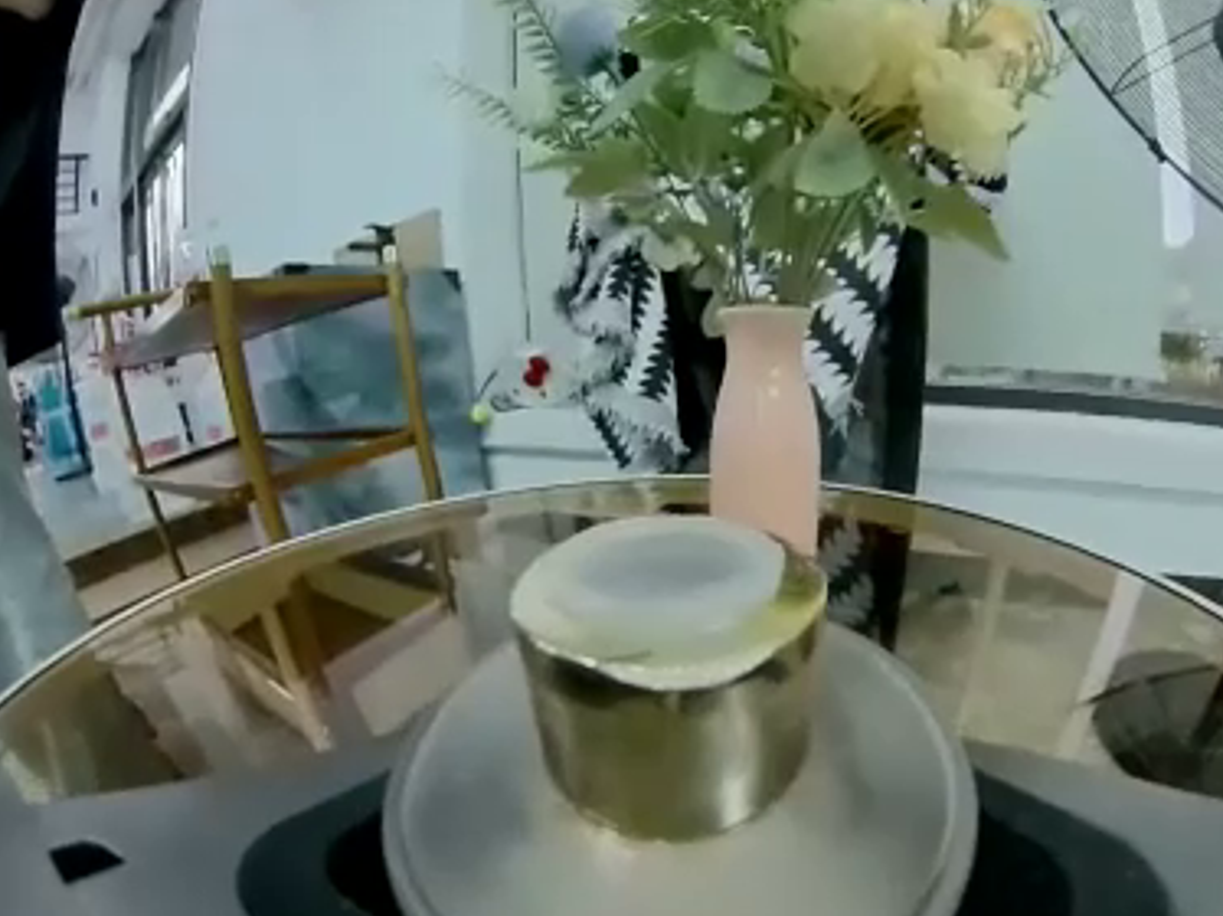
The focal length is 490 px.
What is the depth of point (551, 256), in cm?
139.4
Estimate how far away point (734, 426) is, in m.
0.235
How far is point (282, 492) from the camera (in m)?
0.465
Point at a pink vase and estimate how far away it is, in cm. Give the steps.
Position in the image: (770, 459)
Endpoints: (714, 430), (815, 430)
Apparent size = 815 - 714 = 101 px
Actual size ≈ 4.9 cm
Distance from the camera = focal length × actual size / apparent size = 490 × 4.9 / 101 = 23.8 cm
